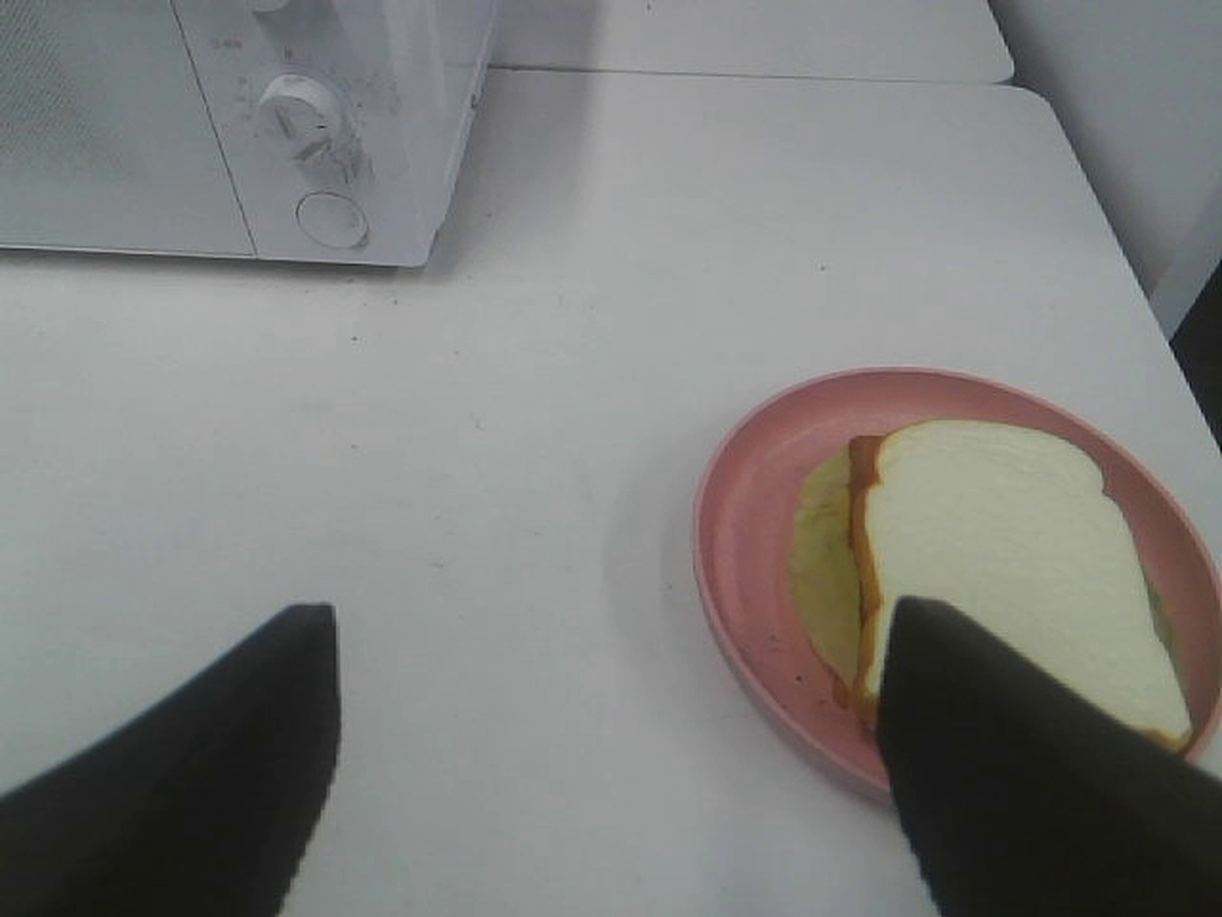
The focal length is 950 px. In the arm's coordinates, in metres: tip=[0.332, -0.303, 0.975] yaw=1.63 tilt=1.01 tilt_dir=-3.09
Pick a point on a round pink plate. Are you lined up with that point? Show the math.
Round pink plate: at (749, 556)
Where the gripper would land if lowered vertically: below the image
Gap right in the image: about 0.066 m
Gap up in the image: about 0.147 m
Image right, in the arm's axes = (cos(yaw), sin(yaw)) = (cos(1.63), sin(1.63)) = (-0.059, 0.998)
Image up, in the arm's axes = (-sin(yaw), cos(yaw)) = (-0.998, -0.059)
Move = gap right * image right + gap up * image up = 0.066 * (-0.059, 0.998) + 0.147 * (-0.998, -0.059) = (-0.151, 0.057) m
Goal = tip + move = (0.332, -0.303) + (-0.151, 0.057) = (0.181, -0.246) m
Distance to move = sqrt((-0.151)^2 + 0.057^2) = 0.161 m
Lined up (within 0.02 m)? 0.161 >= 0.02, so no
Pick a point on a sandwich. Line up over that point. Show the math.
Sandwich: at (1003, 572)
Where the gripper would land if lowered vertically: below the image
Gap right in the image: about 0.148 m
Gap up in the image: about 0.116 m
Image right, in the arm's axes = (cos(yaw), sin(yaw)) = (cos(1.63), sin(1.63)) = (-0.059, 0.998)
Image up, in the arm's axes = (-sin(yaw), cos(yaw)) = (-0.998, -0.059)
Move = gap right * image right + gap up * image up = 0.148 * (-0.059, 0.998) + 0.116 * (-0.998, -0.059) = (-0.125, 0.141) m
Goal = tip + move = (0.332, -0.303) + (-0.125, 0.141) = (0.207, -0.162) m
Distance to move = sqrt((-0.125)^2 + 0.141^2) = 0.188 m
Lined up to begin with (within 0.02 m)? 0.188 >= 0.02, so no
